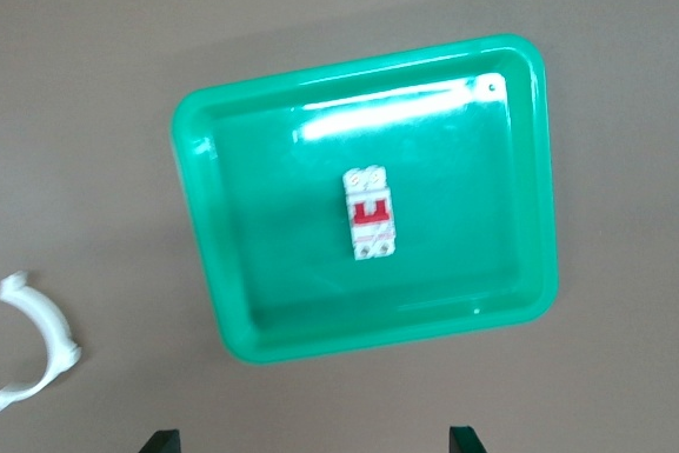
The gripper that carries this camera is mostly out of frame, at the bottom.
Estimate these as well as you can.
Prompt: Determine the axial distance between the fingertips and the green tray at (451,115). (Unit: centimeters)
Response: About 28.1 cm.

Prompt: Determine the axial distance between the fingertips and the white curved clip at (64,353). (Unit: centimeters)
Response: About 30.0 cm.

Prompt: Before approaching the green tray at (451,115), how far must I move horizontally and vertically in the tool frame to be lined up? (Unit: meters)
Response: 0.112 m right, 0.172 m up.

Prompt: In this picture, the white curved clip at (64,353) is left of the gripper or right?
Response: Left.

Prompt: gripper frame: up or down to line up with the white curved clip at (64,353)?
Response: Down.

